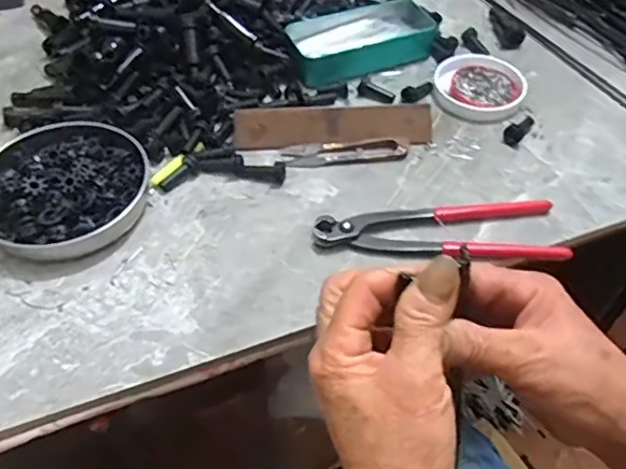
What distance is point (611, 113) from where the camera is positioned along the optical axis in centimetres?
61.7

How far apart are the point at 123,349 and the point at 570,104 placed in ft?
1.614

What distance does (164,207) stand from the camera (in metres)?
0.520

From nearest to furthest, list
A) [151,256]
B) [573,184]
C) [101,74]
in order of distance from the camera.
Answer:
[151,256]
[573,184]
[101,74]

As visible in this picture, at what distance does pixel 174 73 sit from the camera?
0.621 m

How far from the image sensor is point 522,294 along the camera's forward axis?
1.034 ft

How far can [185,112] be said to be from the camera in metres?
0.575

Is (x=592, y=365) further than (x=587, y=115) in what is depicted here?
No

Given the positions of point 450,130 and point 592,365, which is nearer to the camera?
point 592,365

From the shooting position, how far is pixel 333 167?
553mm

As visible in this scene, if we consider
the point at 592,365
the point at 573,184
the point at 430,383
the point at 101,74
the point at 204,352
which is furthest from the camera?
the point at 101,74

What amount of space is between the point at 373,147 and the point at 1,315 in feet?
1.108

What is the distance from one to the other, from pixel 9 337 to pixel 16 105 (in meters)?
0.262

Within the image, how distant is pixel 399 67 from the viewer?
656 millimetres

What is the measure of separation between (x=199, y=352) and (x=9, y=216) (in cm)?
20.3

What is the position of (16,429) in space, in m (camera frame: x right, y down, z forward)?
(-0.192, 0.127, 0.394)

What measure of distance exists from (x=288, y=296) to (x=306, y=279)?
0.021 m

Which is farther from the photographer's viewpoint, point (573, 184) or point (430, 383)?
point (573, 184)

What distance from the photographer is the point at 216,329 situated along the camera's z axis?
440mm

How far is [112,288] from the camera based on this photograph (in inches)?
18.33

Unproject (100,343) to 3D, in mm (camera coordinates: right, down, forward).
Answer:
(-152, 78, 435)

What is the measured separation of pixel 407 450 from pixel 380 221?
26.7cm

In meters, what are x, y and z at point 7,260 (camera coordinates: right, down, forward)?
(-0.243, 0.021, 0.483)
